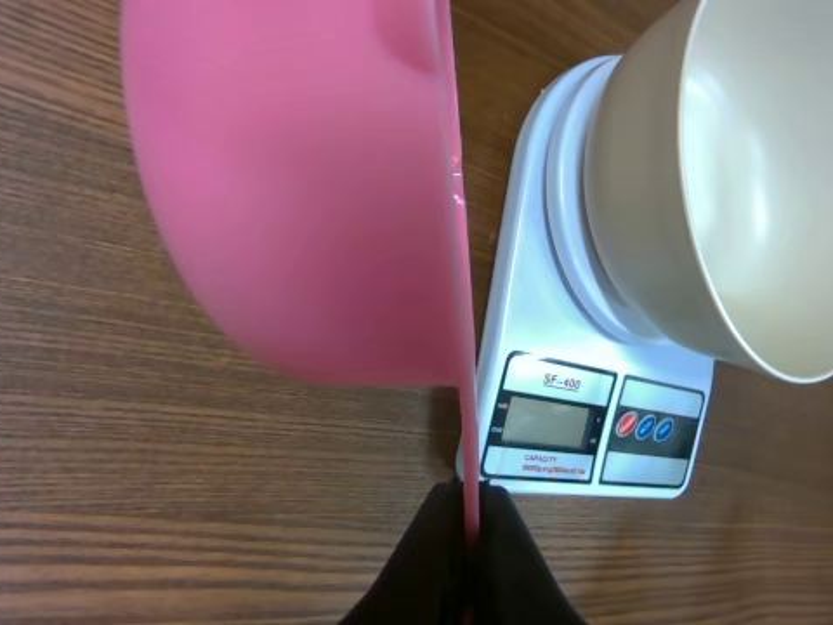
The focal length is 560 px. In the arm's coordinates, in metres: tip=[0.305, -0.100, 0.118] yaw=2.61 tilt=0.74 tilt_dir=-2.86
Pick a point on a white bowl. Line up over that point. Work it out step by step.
White bowl: pixel (741, 171)
Going straight down, the gripper lands at: (278, 420)
Offset right in the picture ≈ 0.219 m
Offset up in the picture ≈ 0.122 m
Picture right, in the arm's axes = (cos(yaw), sin(yaw)) = (cos(2.61), sin(2.61)) = (-0.862, 0.507)
Picture up, in the arm's axes = (-sin(yaw), cos(yaw)) = (-0.507, -0.862)
Move = offset right × picture right + offset up × picture up = 0.219 × (-0.862, 0.507) + 0.122 × (-0.507, -0.862) = (-0.251, 0.006) m
Target = tip + move = (0.305, -0.100) + (-0.251, 0.006) = (0.054, -0.094) m
Distance to move = √((-0.251)² + 0.006²) = 0.251 m
Lined up already (within 0.02 m)? 0.251 ≥ 0.02, so no
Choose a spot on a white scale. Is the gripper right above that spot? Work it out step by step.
White scale: pixel (590, 388)
Going straight down, the gripper lands at: (278, 420)
Offset right in the picture ≈ 0.138 m
Offset up in the picture ≈ 0.009 m
Picture right, in the arm's axes = (cos(yaw), sin(yaw)) = (cos(2.61), sin(2.61)) = (-0.862, 0.507)
Picture up, in the arm's axes = (-sin(yaw), cos(yaw)) = (-0.507, -0.862)
Move = offset right × picture right + offset up × picture up = 0.138 × (-0.862, 0.507) + 0.009 × (-0.507, -0.862) = (-0.124, 0.062) m
Target = tip + move = (0.305, -0.100) + (-0.124, 0.062) = (0.181, -0.038) m
Distance to move = √((-0.124)² + 0.062²) = 0.139 m
Lined up (within 0.02 m)? 0.139 ≥ 0.02, so no
